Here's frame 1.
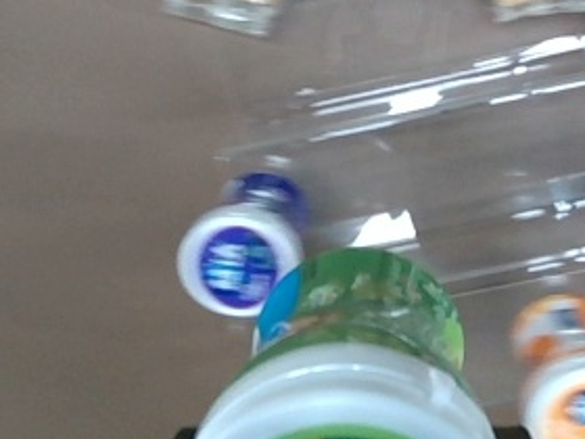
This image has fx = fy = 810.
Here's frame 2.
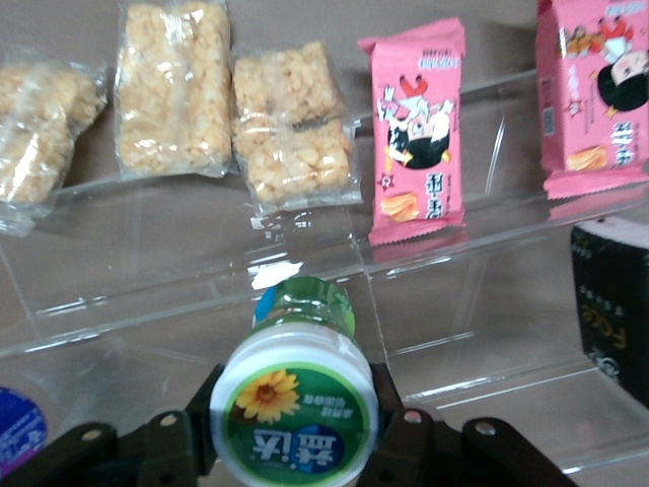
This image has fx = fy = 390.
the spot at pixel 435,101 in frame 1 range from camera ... 53.6 centimetres
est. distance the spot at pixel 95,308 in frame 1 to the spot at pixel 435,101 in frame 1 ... 29.5 centimetres
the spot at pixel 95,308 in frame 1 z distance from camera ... 62.6 centimetres
